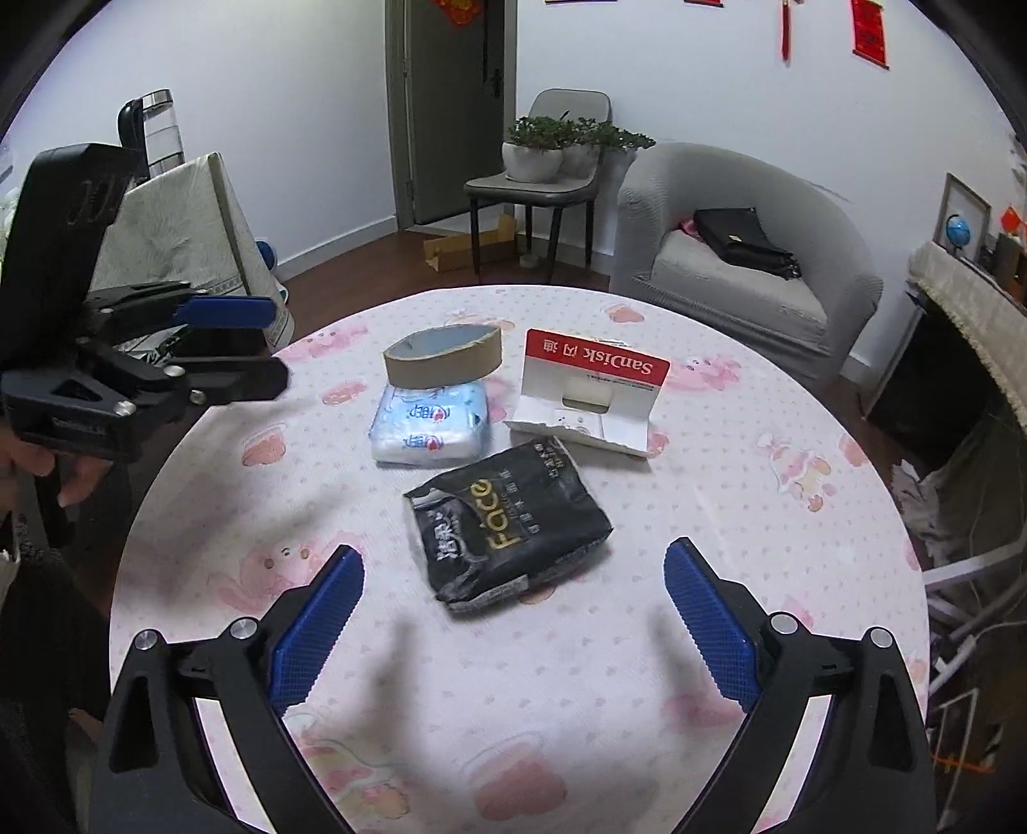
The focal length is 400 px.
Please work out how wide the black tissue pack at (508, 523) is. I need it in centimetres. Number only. 7.0
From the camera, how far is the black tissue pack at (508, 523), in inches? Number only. 5.8
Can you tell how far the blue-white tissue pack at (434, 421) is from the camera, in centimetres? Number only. 19.1
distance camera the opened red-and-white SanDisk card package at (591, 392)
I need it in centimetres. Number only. 21.3
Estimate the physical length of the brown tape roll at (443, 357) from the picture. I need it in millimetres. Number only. 64
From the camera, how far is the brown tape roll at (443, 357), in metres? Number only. 0.196
